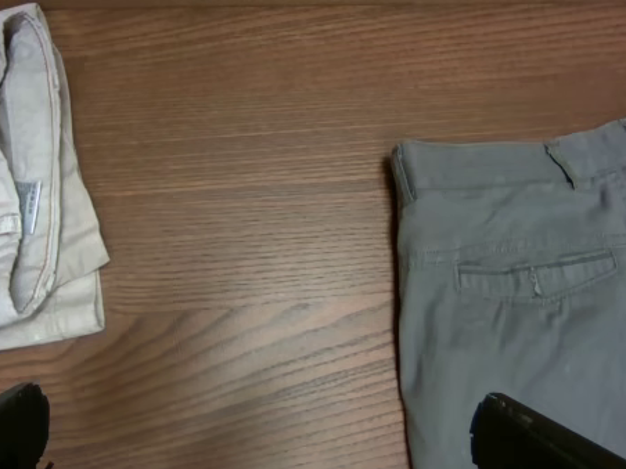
Question: How much reach is still needed along the approach axis to get level with the grey cloth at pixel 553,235 (cm)? A rough figure will do. Leave out the unit.
Answer: 26

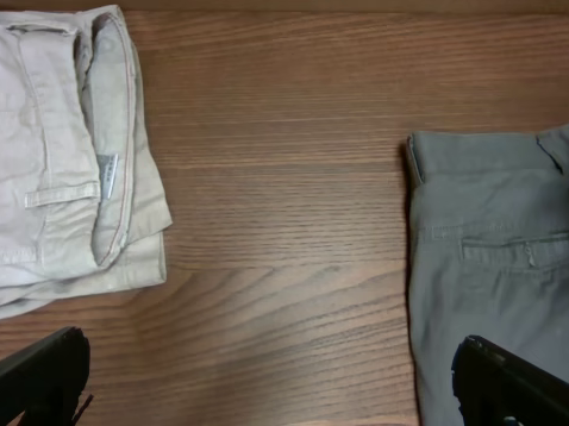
Question: How much reach is still needed along the approach axis to get level with the grey cloth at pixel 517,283 (cm)? A rough figure will do. Leave out the unit.
Answer: 20

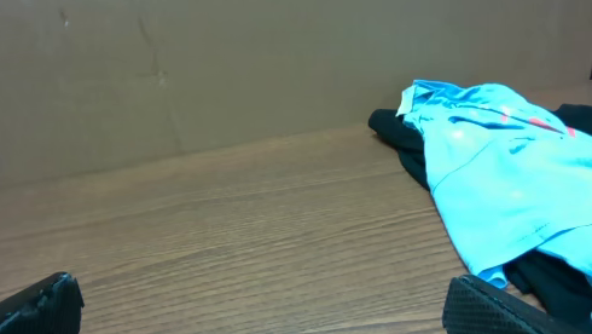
Question: How much reach is still needed along the approach axis to get level with the light blue garment at pixel 535,186 (cm)? A rough figure will do. Leave out the unit.
Answer: 22

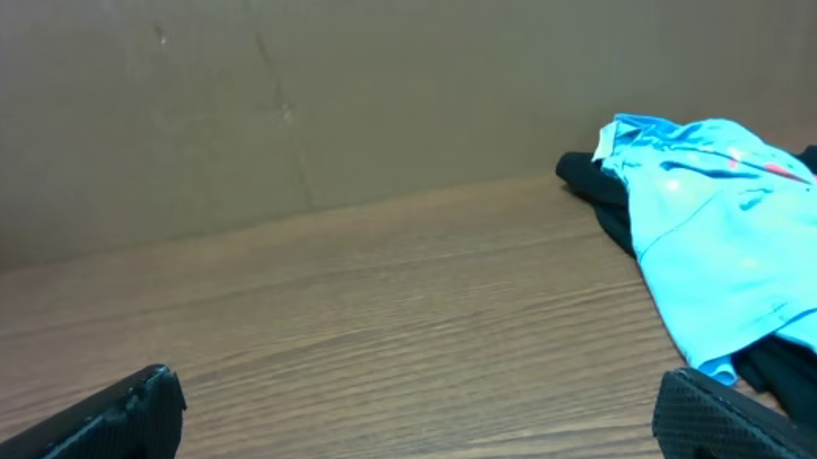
Question: How much reach is still needed along the approach axis to get level with the light blue garment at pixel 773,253 (cm)? A rough figure will do. Leave out the unit.
Answer: 22

